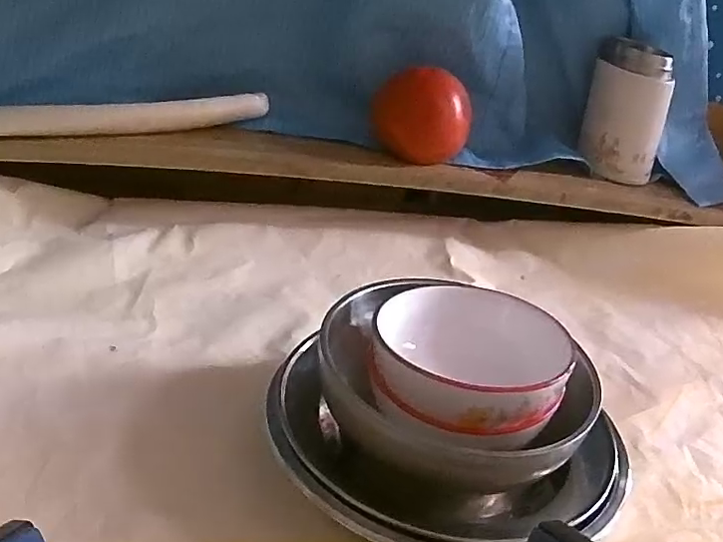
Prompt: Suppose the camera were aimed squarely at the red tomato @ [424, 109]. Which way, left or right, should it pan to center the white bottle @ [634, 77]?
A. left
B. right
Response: B

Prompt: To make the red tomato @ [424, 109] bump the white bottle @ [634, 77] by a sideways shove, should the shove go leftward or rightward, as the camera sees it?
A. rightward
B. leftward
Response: A

